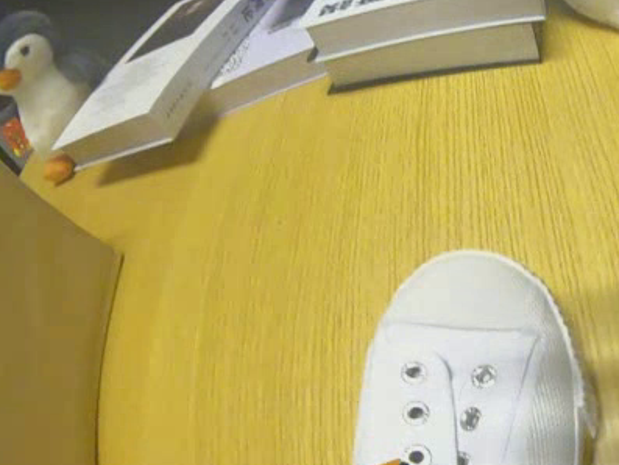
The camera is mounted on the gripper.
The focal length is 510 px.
deeper of the spot at pixel 297,102 and the spot at pixel 446,24 - the spot at pixel 297,102
deeper of the spot at pixel 456,245 and the spot at pixel 229,36 - the spot at pixel 229,36
deeper of the spot at pixel 493,35 and the spot at pixel 222,95 - the spot at pixel 222,95
the spot at pixel 297,102 distance from the spot at pixel 493,35 - 0.17 m
camera-to-spot at pixel 541,100 distance - 0.28 m
